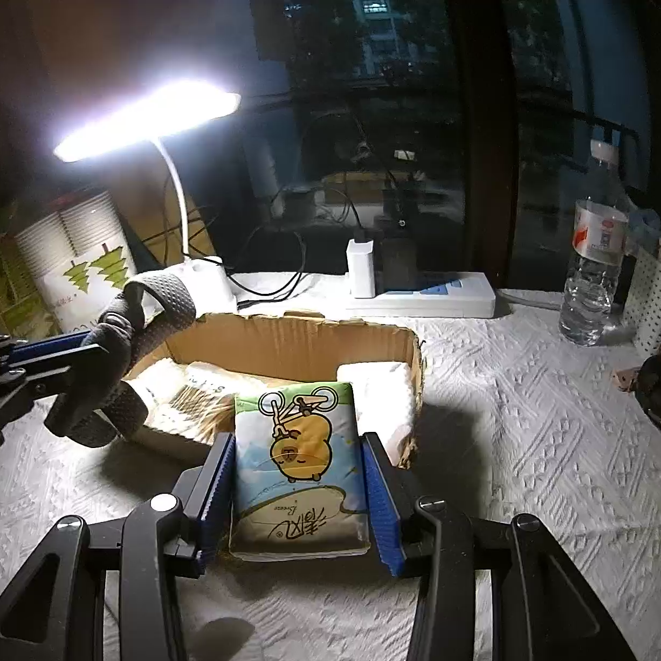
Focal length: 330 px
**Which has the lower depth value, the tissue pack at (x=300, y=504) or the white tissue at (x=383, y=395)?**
The tissue pack.

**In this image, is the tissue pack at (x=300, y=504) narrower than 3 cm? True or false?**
False.

